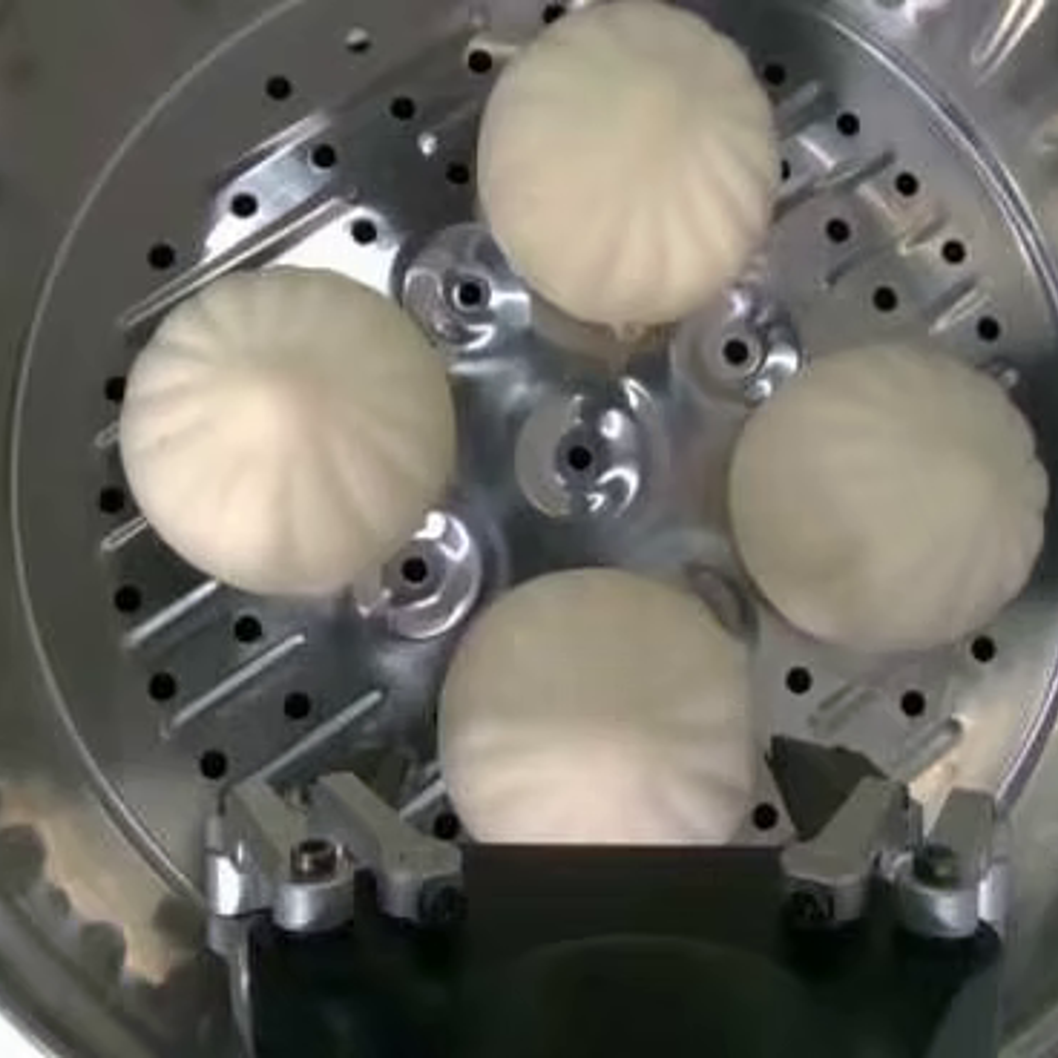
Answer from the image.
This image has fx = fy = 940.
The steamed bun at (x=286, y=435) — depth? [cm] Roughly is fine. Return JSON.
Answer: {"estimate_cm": 19}
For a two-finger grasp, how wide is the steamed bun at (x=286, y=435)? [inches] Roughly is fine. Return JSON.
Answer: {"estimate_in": 3}
